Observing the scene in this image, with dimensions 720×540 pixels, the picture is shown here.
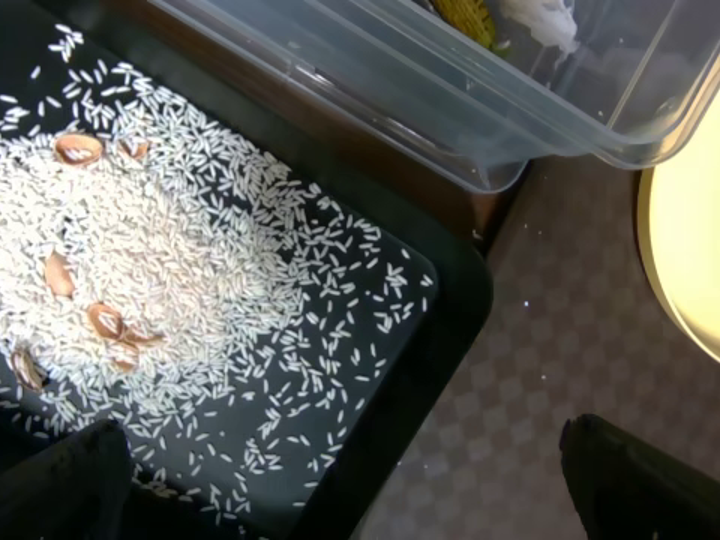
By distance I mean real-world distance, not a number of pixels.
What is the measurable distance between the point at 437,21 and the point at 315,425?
0.606 feet

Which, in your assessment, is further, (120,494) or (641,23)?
(641,23)

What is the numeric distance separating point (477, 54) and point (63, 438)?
0.769 ft

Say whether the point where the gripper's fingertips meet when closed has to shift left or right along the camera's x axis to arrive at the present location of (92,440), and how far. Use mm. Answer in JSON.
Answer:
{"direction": "left", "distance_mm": 41}

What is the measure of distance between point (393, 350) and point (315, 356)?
1.54 inches

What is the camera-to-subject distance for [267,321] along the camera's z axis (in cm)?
23.2

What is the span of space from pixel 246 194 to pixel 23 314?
0.113 meters

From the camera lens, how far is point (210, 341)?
22.7 centimetres

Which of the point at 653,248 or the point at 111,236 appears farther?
the point at 653,248

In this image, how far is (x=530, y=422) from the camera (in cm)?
26.2

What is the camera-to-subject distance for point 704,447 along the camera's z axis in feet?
0.932

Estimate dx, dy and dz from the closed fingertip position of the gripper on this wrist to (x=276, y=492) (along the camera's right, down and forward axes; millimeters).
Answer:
(-37, 77, 145)

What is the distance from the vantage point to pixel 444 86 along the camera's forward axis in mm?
168

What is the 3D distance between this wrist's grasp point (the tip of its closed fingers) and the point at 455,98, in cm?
12.8

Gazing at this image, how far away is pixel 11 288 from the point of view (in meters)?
0.209

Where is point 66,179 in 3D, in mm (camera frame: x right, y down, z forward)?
(-131, -40, 211)

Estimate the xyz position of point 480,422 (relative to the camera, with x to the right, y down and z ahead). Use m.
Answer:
(0.063, 0.080, 0.257)

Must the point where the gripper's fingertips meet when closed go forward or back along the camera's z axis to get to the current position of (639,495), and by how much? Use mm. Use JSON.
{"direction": "back", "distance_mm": 21}

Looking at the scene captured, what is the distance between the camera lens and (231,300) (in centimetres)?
22.8

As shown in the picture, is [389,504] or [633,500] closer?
[633,500]

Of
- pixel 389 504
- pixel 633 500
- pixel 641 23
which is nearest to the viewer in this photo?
pixel 633 500

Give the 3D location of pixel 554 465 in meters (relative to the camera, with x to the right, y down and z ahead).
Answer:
(0.105, 0.107, 0.267)

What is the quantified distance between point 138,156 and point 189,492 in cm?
16.1

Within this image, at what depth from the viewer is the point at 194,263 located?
0.223 m

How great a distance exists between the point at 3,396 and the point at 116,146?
0.409ft

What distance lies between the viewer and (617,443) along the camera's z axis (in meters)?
0.081

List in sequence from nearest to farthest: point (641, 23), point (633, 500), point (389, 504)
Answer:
1. point (633, 500)
2. point (641, 23)
3. point (389, 504)
